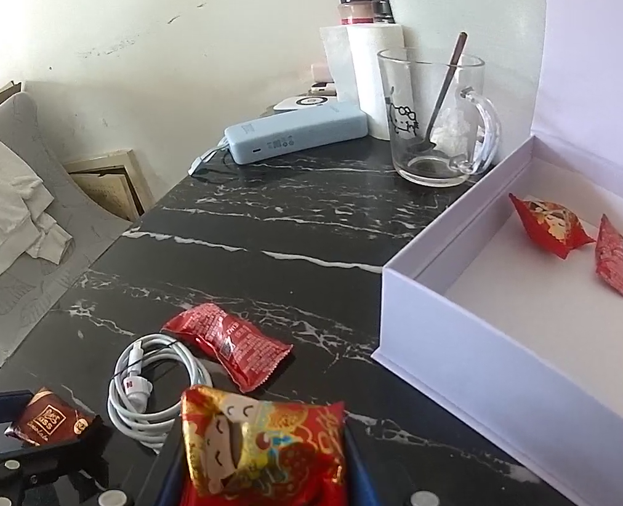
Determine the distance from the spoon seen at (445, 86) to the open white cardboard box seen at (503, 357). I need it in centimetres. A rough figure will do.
Close to 21cm.
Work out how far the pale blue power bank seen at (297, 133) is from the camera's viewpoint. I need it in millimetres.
About 388mm from the camera.
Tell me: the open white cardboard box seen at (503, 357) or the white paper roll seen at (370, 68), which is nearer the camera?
It's the open white cardboard box.
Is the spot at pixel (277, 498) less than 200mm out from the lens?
Yep.
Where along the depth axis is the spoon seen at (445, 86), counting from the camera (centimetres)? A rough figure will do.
It's roughly 25cm from the lens.
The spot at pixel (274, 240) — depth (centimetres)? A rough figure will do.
Roughly 28cm.
